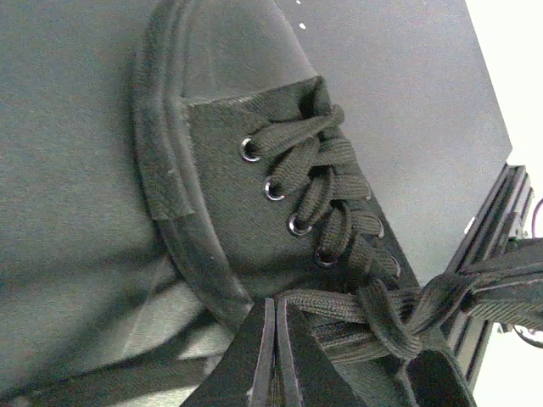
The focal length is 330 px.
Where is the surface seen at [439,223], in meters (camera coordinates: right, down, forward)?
(0.156, 0.016, 0.310)

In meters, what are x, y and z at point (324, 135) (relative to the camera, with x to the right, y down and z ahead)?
(0.020, -0.027, 0.128)

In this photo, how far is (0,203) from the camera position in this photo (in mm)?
97

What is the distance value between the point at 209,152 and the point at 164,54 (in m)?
0.04

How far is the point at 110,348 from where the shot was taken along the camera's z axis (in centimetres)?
10.9

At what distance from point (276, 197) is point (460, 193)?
31.8cm

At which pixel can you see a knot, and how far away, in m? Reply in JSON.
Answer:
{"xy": [392, 326], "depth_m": 0.099}

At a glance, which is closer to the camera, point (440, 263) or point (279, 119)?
point (279, 119)

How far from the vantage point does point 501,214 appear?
0.44m

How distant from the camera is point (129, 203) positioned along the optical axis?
12.2 cm

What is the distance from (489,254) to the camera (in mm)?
378

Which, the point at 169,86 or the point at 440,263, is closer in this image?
the point at 169,86

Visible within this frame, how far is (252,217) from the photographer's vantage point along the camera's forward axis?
116 millimetres

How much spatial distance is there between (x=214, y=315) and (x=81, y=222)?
0.06m

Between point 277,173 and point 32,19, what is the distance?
0.10 m

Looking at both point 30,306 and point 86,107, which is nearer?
point 30,306

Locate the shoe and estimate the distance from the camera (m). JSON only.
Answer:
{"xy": [230, 195], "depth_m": 0.113}

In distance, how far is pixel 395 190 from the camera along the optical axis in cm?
26.2

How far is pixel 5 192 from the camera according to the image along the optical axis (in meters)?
0.10
